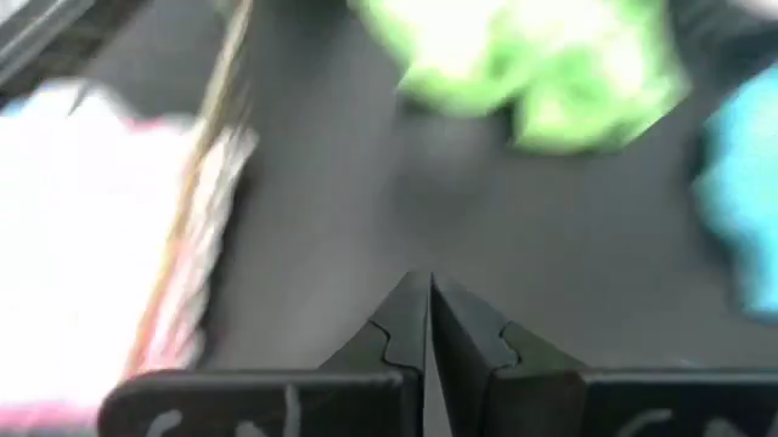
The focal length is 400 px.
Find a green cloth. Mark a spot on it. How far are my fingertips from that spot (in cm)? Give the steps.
Where the fingertips would meet: at (428, 291), depth ≈ 11.0 cm
Green cloth: at (568, 60), depth ≈ 30.7 cm
Ahead = object depth − fingertip depth = 30.7 − 11.0 = 19.7 cm
Right of the fingertips ≈ 12.8 cm
Down from the fingertips ≈ -14.7 cm
Straight-line distance = √(ahead² + right² + down²) = √(19.7² + 12.8² + (-14.7)²) = 27.7 cm
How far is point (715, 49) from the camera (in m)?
0.35
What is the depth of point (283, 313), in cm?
25.8
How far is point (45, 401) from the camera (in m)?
0.19
